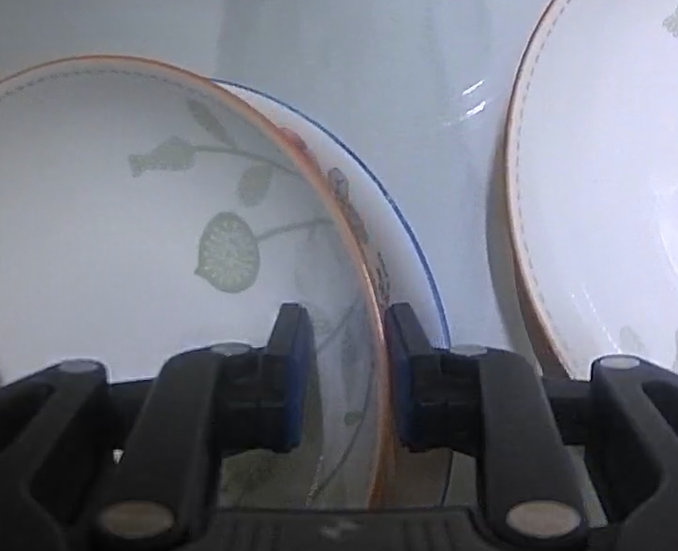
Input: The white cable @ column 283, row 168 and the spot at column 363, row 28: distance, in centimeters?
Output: no white cable in this image
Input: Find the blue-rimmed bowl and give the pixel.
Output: column 406, row 250
